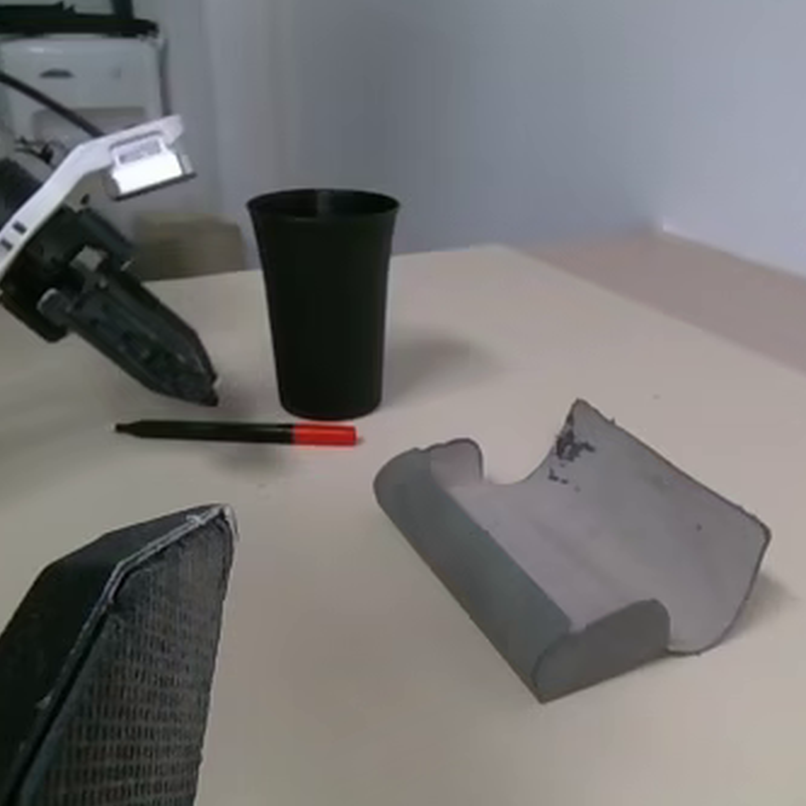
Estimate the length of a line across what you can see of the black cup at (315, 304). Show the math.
Actual size ≈ 6.4 cm
Edge pixels: (269, 304), (386, 304)
Apparent size = 386 − 269 = 117 px
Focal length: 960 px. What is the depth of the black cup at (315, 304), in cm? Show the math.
Depth = focal length × actual size / apparent size = 960 × 6.4 / 117 = 52.5 cm
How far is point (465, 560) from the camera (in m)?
0.38
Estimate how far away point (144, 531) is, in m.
0.09
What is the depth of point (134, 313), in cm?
45.4
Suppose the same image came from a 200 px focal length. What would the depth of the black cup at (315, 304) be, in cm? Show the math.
Depth = focal length × actual size / apparent size = 200 × 6.4 / 117 = 10.9 cm
